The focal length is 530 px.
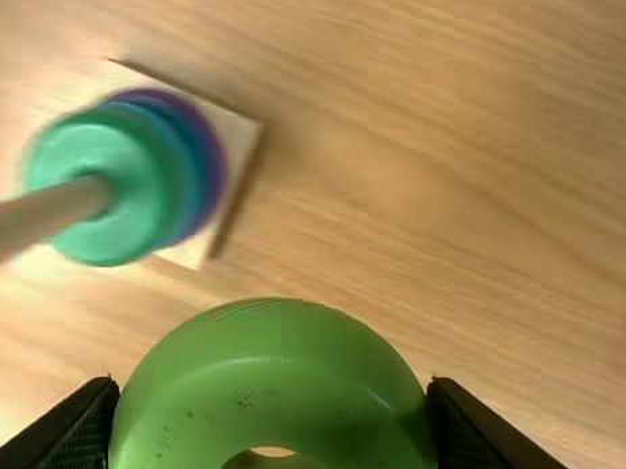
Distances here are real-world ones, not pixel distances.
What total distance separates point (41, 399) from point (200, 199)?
0.611 ft

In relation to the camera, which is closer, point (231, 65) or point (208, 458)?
point (208, 458)

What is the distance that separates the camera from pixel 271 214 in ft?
0.940

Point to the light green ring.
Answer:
(275,395)

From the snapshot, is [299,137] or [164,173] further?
[299,137]

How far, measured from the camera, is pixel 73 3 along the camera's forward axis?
0.838ft

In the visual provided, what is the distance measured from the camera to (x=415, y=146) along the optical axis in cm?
28.0

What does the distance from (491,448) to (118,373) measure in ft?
0.923

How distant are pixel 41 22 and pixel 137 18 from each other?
0.051 meters

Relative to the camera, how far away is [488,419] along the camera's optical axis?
77 millimetres

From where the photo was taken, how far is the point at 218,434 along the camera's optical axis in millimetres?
77

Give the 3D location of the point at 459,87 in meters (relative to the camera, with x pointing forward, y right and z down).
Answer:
(0.272, 0.074, -0.076)

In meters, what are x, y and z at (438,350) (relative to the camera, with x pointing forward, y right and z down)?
(0.310, 0.071, 0.067)

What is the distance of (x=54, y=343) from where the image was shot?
0.991ft

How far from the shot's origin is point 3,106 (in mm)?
267

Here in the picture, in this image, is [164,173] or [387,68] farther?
[387,68]

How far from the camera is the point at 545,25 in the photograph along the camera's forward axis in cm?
26.6
